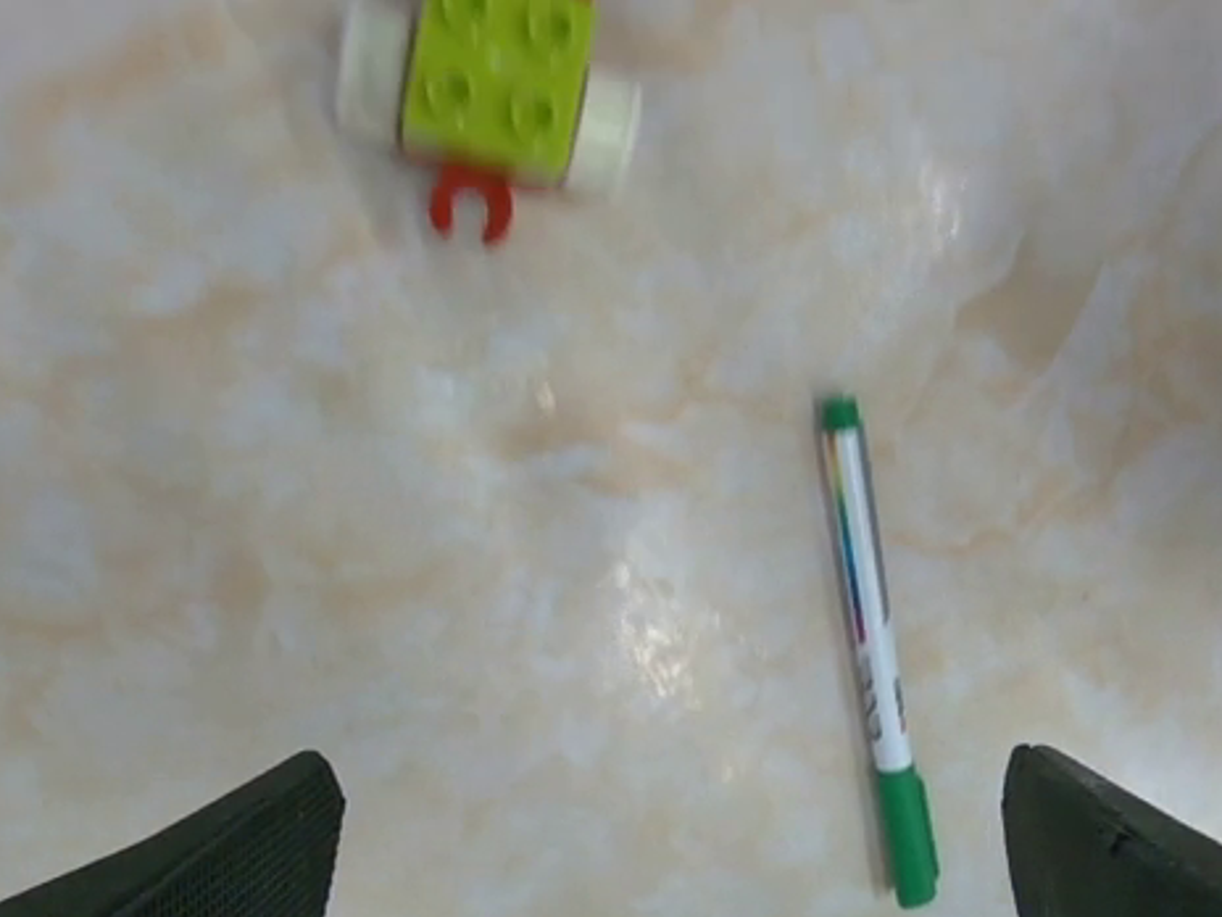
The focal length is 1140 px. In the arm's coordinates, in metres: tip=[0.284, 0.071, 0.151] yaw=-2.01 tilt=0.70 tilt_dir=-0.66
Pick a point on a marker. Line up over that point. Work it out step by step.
Marker: at (904, 815)
Going straight down, the gripper lands at: (572, 600)
Error right in the picture ≈ 0.091 m
Error up in the picture ≈ -0.062 m
Picture right, in the arm's axes = (cos(yaw), sin(yaw)) = (cos(-2.01), sin(-2.01)) = (-0.425, -0.905)
Picture up, in the arm's axes = (-sin(yaw), cos(yaw)) = (0.905, -0.425)
Move = error right * picture right + error up * picture up = 0.091 * (-0.425, -0.905) + (-0.062) * (0.905, -0.425) = (-0.095, -0.056) m
New position = tip + move = (0.284, 0.071) + (-0.095, -0.056) = (0.189, 0.015) m
Length of the move = sqrt((-0.095)^2 + (-0.056)^2) = 0.110 m
Lined up before the move (within 0.02 m)? 0.110 >= 0.02, so no
